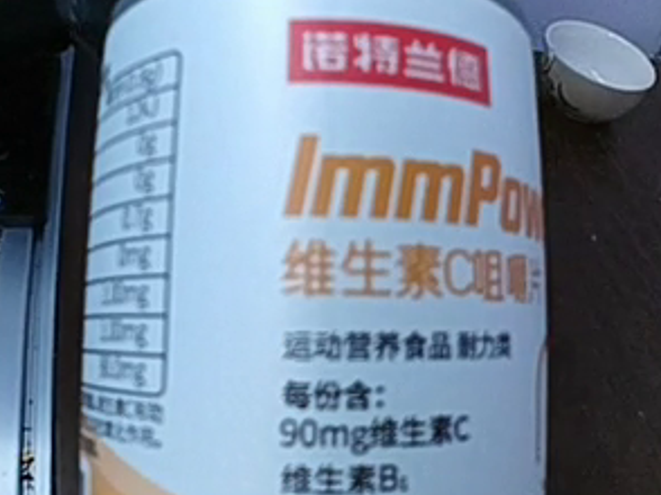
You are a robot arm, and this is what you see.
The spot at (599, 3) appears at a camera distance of 33in.
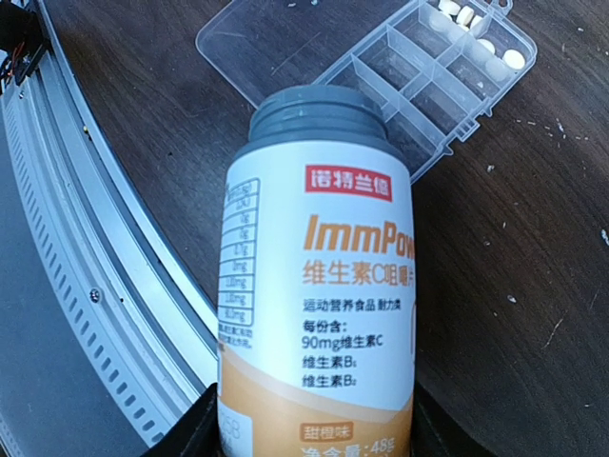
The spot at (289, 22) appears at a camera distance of 7in.
